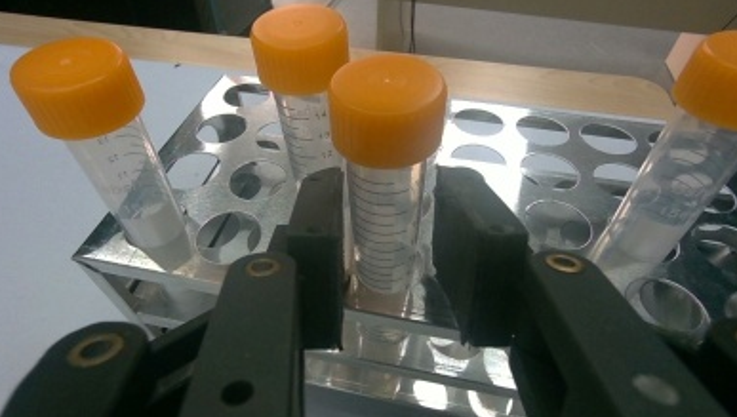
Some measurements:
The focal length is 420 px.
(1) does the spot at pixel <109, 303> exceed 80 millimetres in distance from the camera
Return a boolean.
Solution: True
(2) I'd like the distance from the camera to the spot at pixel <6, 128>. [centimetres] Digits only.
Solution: 27.4
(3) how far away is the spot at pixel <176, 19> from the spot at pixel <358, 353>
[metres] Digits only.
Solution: 1.518
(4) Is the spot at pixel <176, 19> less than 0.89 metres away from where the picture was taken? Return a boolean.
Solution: False
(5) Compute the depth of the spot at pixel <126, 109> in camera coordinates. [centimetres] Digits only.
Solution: 8.3
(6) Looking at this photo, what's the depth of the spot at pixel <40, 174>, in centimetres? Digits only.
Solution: 24.3
